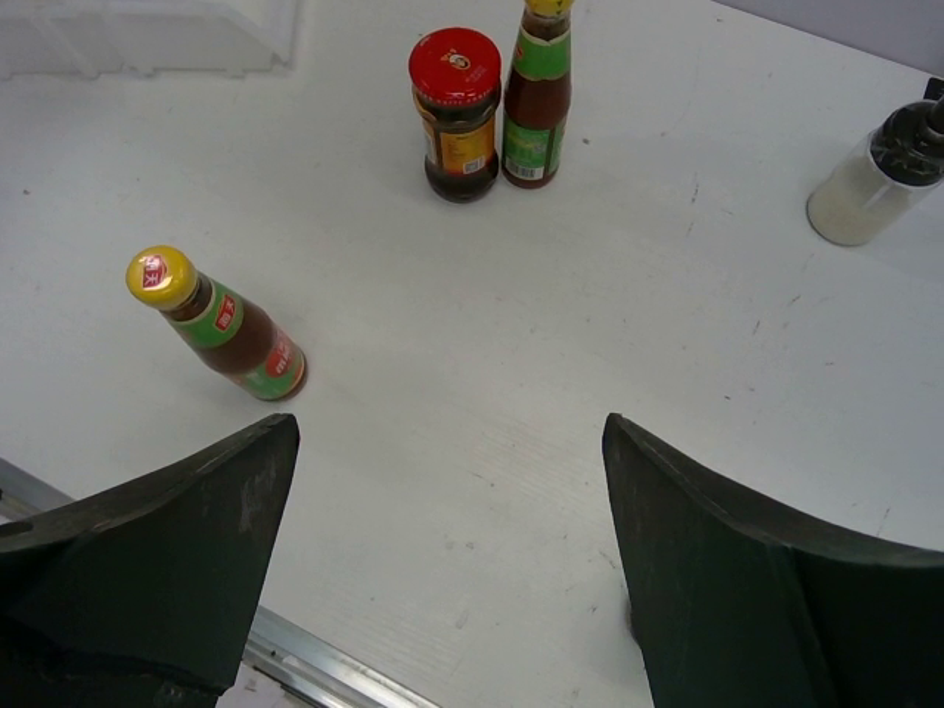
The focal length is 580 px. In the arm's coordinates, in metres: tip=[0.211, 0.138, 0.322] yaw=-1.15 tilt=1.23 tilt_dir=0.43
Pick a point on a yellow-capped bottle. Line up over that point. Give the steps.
Yellow-capped bottle: at (224, 328)
Where the gripper would land: (478, 522)
Offset right in the image ≈ -0.150 m
Offset up in the image ≈ 0.102 m
Image right, in the arm's axes = (cos(yaw), sin(yaw)) = (cos(-1.15), sin(-1.15)) = (0.408, -0.913)
Image up, in the arm's axes = (-sin(yaw), cos(yaw)) = (0.913, 0.408)
Move = offset right × image right + offset up × image up = -0.150 × (0.408, -0.913) + 0.102 × (0.913, 0.408) = (0.032, 0.179) m
New position = tip + move = (0.211, 0.138) + (0.032, 0.179) = (0.243, 0.317) m
Length of the move = √(0.032² + 0.179²) = 0.182 m
Lined up to begin with (within 0.02 m)? 0.182 ≥ 0.02, so no
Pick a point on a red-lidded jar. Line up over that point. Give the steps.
Red-lidded jar: at (453, 62)
Where the gripper would land: (478, 522)
Offset right in the image ≈ -0.015 m
Offset up in the image ≈ 0.301 m
Image right, in the arm's axes = (cos(yaw), sin(yaw)) = (cos(-1.15), sin(-1.15)) = (0.408, -0.913)
Image up, in the arm's axes = (-sin(yaw), cos(yaw)) = (0.913, 0.408)
Move = offset right × image right + offset up × image up = -0.015 × (0.408, -0.913) + 0.301 × (0.913, 0.408) = (0.269, 0.137) m
New position = tip + move = (0.211, 0.138) + (0.269, 0.137) = (0.480, 0.275) m
Length of the move = √(0.269² + 0.137²) = 0.302 m
Lined up to begin with (within 0.02 m)? 0.302 ≥ 0.02, so no
